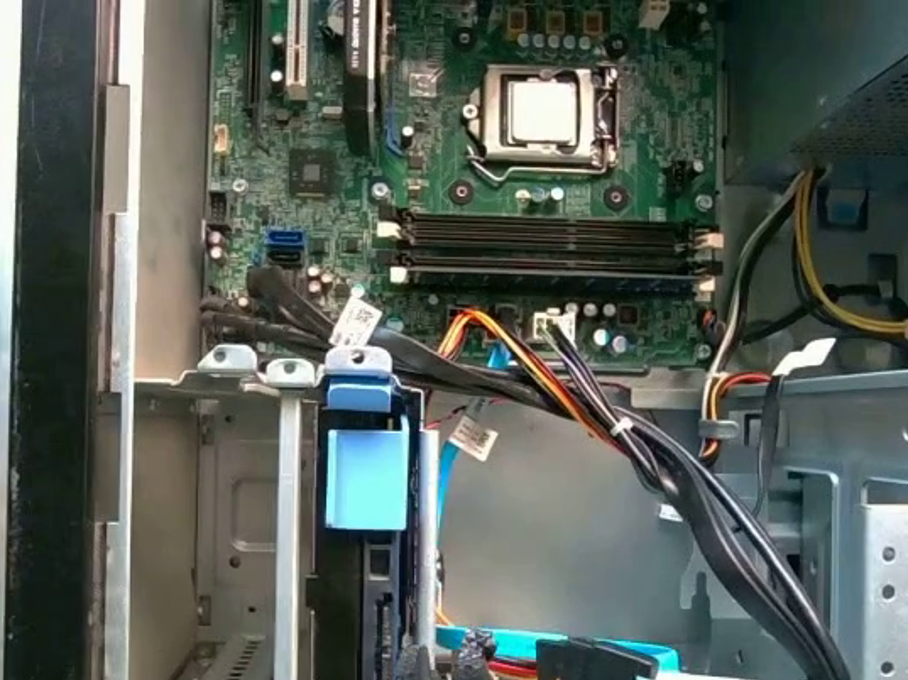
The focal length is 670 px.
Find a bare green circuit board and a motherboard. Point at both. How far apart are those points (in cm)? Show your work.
Bare green circuit board: at (443, 41), depth ~ 32.0 cm
Motherboard: at (432, 159), depth ~ 31.8 cm
Offset across the image ~ 5.8 cm
Depth offset = 32.0 - 31.8 = 0.2 cm
Total distance = sqrt(offset across the image**2 + depth offset**2) = sqrt(5.8**2 + 0.2**2) = 5.8 cm
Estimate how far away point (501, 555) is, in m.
0.337
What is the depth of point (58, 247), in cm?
15.6
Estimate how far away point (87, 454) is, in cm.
15.7
